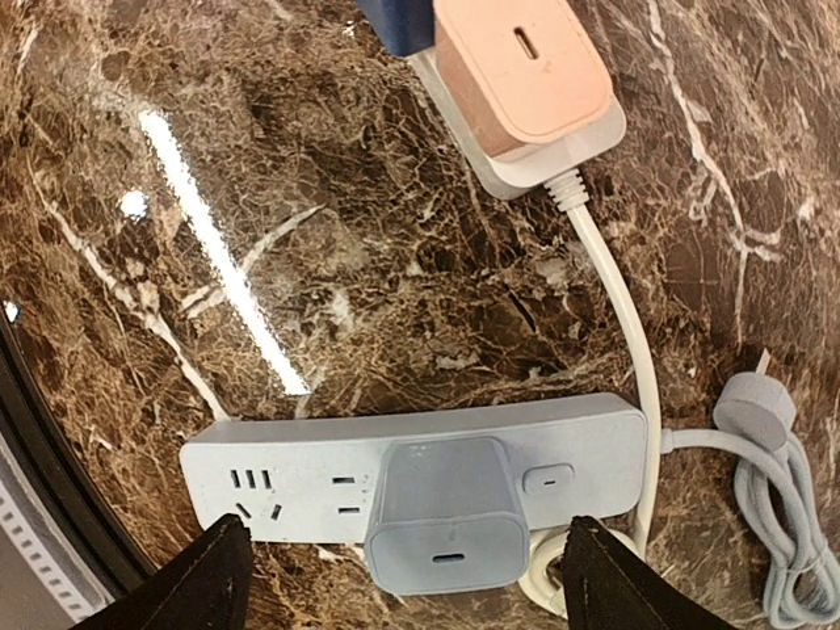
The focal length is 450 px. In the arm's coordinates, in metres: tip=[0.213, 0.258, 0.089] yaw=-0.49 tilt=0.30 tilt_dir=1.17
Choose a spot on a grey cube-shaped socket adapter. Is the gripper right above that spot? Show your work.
Grey cube-shaped socket adapter: at (448, 530)
Going straight down, the gripper lands at: (410, 516)
Gap right in the image ~ 0.009 m
Gap up in the image ~ -0.003 m
Image right, in the arm's axes = (cos(yaw), sin(yaw)) = (cos(-0.49), sin(-0.49)) = (0.882, -0.471)
Image up, in the arm's axes = (-sin(yaw), cos(yaw)) = (0.471, 0.882)
Move = gap right * image right + gap up * image up = 0.009 * (0.882, -0.471) + (-0.003) * (0.471, 0.882) = (0.007, -0.007) m
Goal = tip + move = (0.213, 0.258) + (0.007, -0.007) = (0.220, 0.251) m
Distance to move = sqrt(0.007**2 + (-0.007)**2) = 0.010 m
Lined up (within 0.02 m)? 0.010 < 0.02, so yes
